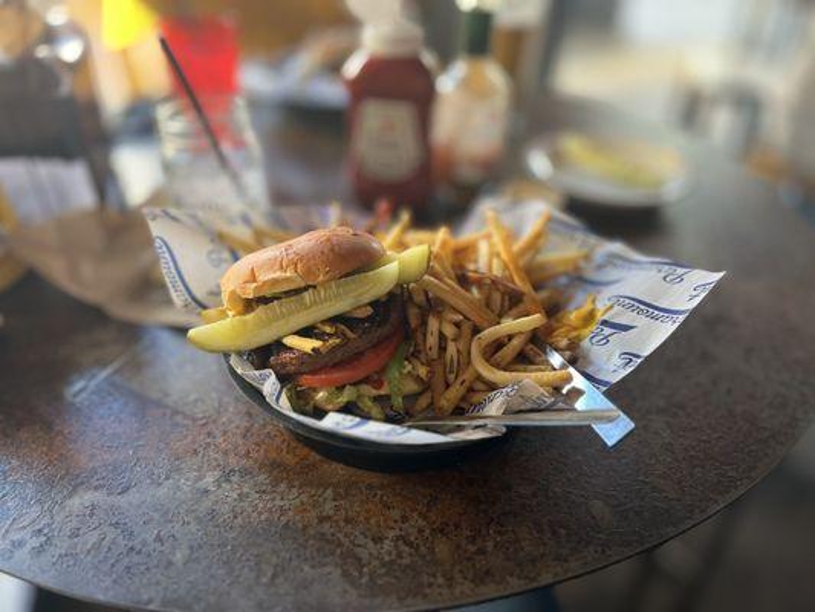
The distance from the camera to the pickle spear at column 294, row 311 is 55 centimeters.
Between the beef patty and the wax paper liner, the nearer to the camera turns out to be the beef patty.
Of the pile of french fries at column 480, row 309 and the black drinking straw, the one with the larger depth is the black drinking straw.
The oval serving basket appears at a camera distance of 53 centimeters.
